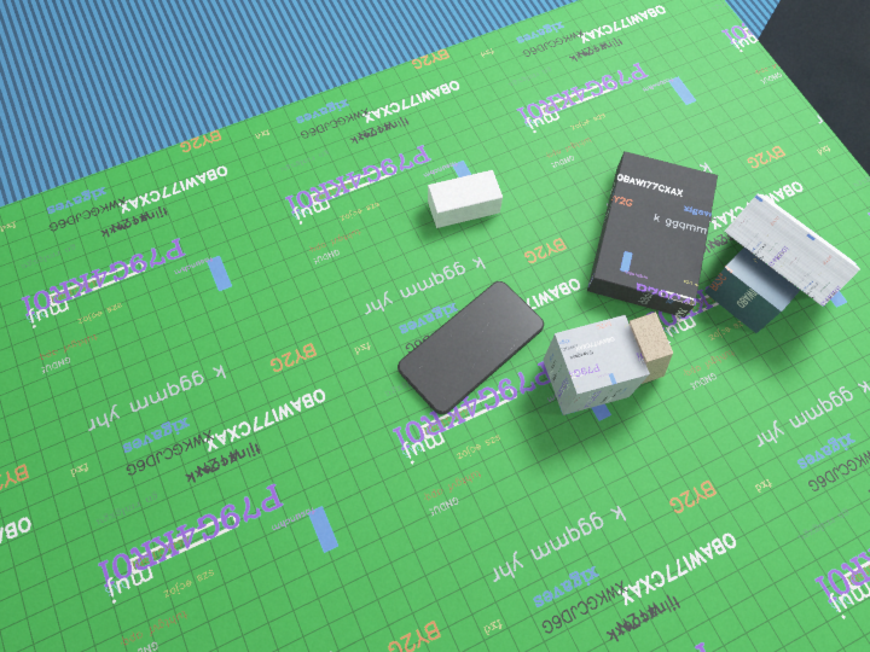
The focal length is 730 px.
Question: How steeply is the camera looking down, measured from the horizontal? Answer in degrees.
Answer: 68

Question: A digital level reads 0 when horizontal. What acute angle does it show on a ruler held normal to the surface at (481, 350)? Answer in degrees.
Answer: 90

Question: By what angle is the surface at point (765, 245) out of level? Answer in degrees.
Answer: 41

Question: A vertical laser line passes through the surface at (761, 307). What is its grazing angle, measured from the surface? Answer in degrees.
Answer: 0

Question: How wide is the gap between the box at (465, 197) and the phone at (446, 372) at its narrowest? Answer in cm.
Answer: 8.0

